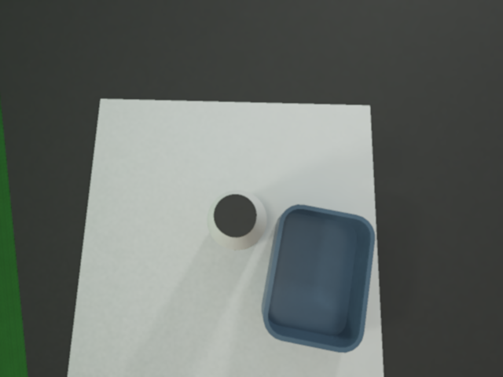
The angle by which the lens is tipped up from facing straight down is 11°.
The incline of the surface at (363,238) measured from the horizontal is 90°.
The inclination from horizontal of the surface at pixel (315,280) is 0°.
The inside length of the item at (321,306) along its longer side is 11.0 cm.
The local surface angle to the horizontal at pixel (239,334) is 0°.
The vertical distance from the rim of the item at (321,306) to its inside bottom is 3.7 cm.
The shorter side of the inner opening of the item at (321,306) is 7.9 cm.
